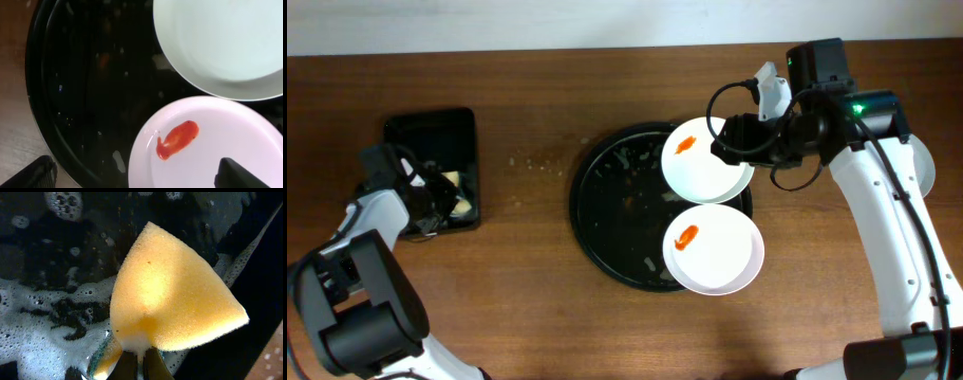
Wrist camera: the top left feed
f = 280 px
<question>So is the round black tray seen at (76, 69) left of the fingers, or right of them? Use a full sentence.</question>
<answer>Horizontally, the round black tray seen at (76, 69) is offset from the gripper to the left.</answer>
